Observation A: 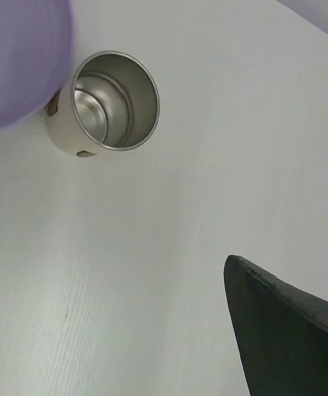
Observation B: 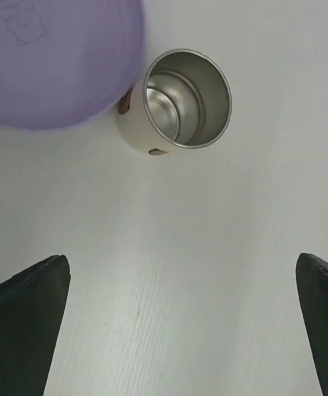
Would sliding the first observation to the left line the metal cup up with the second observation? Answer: no
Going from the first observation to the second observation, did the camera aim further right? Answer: no
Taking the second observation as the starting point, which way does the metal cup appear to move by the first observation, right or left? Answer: left
